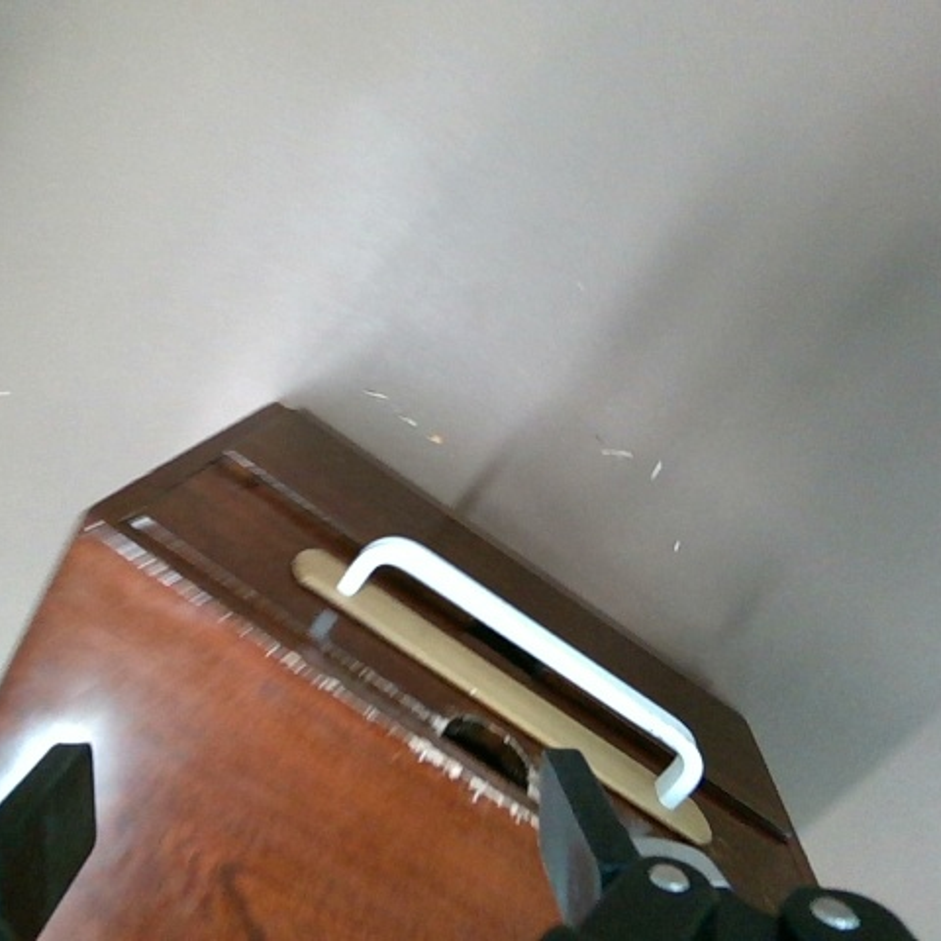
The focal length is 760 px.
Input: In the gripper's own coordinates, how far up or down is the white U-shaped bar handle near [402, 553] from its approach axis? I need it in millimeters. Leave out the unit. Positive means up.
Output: 21
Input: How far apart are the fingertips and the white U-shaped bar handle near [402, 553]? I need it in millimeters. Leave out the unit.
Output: 143
